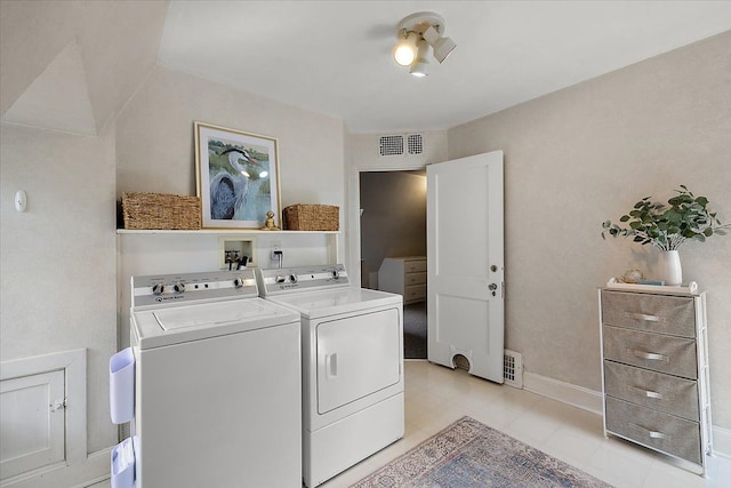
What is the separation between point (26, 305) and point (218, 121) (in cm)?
144

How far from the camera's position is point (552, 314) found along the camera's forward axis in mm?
2539

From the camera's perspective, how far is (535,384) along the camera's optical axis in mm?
2650

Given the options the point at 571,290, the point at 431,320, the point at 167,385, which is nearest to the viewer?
the point at 167,385

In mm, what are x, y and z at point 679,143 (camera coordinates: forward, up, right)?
(1959, 596, 1859)

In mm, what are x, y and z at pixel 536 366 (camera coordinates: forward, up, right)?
(2652, -981, 1370)

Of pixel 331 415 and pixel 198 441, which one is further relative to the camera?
pixel 331 415

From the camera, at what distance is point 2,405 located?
4.88 feet

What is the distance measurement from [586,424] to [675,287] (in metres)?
1.06

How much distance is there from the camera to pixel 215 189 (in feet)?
7.12

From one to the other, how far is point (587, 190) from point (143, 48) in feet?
9.17

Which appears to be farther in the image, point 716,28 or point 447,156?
point 447,156

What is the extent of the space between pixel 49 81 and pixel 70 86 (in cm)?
6

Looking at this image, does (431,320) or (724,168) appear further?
(431,320)

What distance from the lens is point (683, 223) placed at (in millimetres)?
1753

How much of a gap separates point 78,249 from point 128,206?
31 cm

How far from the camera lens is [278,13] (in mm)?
1568

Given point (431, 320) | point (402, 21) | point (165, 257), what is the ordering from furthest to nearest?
point (431, 320), point (165, 257), point (402, 21)

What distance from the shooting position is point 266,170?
2.41 m

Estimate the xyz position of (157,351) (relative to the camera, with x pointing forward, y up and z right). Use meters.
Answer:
(1.26, -0.41, -0.80)

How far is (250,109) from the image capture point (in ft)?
7.81

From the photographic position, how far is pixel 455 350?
3.10 meters

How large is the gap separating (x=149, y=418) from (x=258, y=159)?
5.56ft
